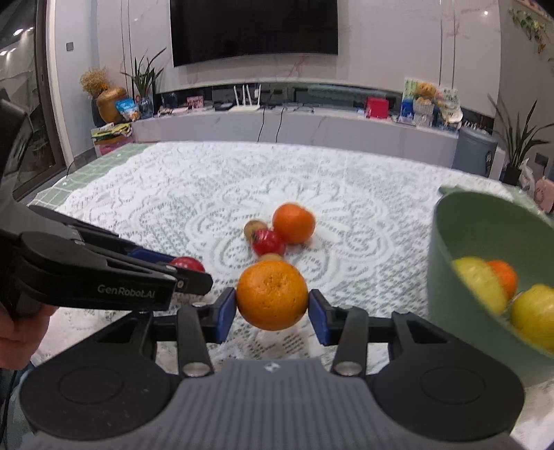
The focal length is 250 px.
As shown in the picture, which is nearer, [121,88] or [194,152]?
[194,152]

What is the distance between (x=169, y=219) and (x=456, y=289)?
325mm

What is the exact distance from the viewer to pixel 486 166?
103.0 cm

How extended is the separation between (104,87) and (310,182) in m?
2.600

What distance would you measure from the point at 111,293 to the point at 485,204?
313 mm

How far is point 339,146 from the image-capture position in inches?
59.46

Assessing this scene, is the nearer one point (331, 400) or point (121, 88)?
point (331, 400)

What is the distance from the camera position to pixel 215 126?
5.478ft

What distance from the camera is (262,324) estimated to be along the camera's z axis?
0.136 m

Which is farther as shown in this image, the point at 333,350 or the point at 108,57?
the point at 108,57

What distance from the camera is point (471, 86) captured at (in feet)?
3.838

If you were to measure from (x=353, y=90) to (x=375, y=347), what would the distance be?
5.878 ft

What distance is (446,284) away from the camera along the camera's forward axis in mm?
132

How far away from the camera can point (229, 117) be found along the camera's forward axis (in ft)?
5.264

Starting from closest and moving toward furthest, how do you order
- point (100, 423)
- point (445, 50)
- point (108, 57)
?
point (100, 423), point (445, 50), point (108, 57)

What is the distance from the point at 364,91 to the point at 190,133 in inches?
50.43

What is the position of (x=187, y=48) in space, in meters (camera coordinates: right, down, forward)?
(-0.640, -1.390, 1.513)

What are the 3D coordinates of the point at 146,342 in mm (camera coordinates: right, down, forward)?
(-40, 34, 70)

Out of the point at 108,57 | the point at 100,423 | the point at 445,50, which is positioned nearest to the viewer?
the point at 100,423

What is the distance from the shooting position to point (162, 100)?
6.502 ft

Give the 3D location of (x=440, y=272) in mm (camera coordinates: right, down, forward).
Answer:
(106, 25, 139)

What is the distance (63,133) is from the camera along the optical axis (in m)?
1.906

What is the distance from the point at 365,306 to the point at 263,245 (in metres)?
0.107
